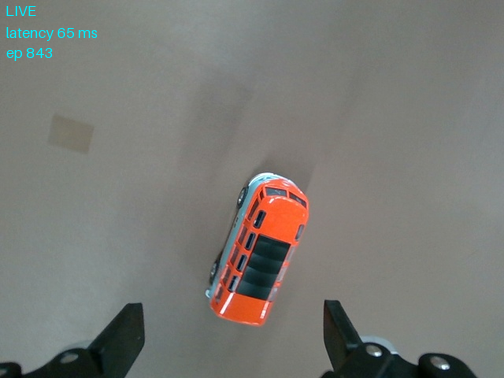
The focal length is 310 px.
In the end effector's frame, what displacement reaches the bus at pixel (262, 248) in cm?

Should be 1.6 centimeters right, 1.3 centimeters up and 7.1 centimeters forward.

